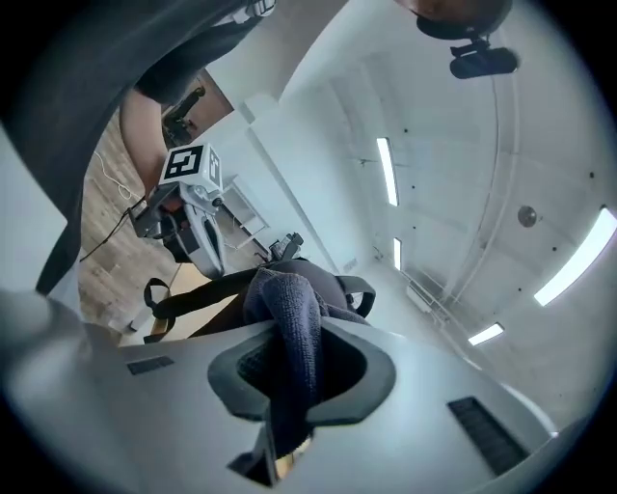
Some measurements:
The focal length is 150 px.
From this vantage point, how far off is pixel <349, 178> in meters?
3.4 metres
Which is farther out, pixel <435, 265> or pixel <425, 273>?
Pixel <425, 273>
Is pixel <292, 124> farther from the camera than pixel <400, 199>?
No
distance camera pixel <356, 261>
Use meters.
5.1 metres
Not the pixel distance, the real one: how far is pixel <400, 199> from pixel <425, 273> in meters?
2.3 metres
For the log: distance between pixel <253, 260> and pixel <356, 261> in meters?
3.7 metres
